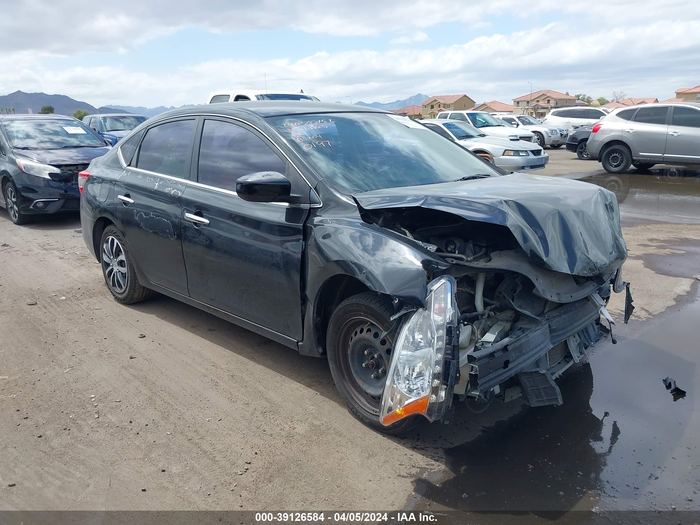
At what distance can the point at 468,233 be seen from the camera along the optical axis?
3273mm

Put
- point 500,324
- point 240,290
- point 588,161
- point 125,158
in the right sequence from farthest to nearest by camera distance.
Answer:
point 588,161, point 125,158, point 240,290, point 500,324

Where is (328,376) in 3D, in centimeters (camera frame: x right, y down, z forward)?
(-16, 81, 407)

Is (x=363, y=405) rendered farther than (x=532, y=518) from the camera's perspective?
Yes

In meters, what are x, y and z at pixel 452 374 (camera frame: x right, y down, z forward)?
(0.49, 0.53, 2.72)

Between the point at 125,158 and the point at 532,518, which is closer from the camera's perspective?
the point at 532,518

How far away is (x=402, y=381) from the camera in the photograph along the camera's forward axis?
2855 mm

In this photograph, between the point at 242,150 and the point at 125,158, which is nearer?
the point at 242,150

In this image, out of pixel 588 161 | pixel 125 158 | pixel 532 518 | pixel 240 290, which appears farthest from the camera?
pixel 588 161

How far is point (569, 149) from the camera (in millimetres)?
18594

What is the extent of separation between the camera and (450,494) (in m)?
2.82

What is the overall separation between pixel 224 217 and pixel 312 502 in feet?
6.62

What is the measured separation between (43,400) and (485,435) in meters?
2.87

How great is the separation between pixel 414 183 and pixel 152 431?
228 centimetres

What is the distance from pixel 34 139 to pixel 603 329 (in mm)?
9962

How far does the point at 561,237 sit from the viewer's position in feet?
10.4

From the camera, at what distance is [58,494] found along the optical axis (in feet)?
9.48

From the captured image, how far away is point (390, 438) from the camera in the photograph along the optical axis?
10.9ft

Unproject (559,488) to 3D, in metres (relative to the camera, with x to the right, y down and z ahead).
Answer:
(1.05, 1.13, 2.85)

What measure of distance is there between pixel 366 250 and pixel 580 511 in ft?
5.43

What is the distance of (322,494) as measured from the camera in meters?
2.84

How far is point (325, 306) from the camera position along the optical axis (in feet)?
11.7

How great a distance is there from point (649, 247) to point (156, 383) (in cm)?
616
